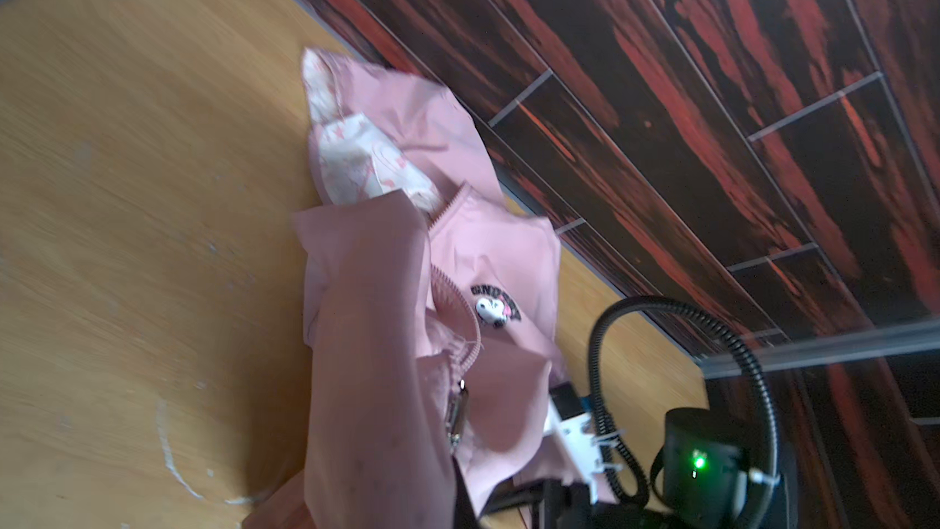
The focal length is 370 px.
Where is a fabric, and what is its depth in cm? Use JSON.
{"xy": [444, 255], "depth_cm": 41.9}
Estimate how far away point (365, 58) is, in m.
0.515
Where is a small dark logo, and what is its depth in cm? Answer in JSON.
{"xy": [495, 308], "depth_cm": 42.6}
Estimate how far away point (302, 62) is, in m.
0.422
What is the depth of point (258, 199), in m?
0.338
